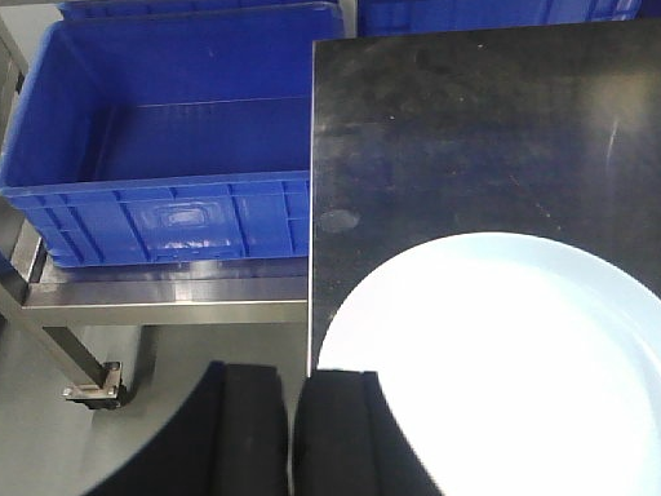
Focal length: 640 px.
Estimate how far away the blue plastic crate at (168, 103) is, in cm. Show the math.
Actual size ~ 35.3 cm
Opposite edges: (164, 17), (176, 260)
Size in pixels = sqrt((176 - 164)**2 + (260 - 17)**2) = 243 px
Depth = focal length * actual size / size in pixels = 640 * 35.3 / 243 = 93.0 cm
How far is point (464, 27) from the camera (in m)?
0.83
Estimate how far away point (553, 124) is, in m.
0.42
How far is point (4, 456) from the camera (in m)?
1.18
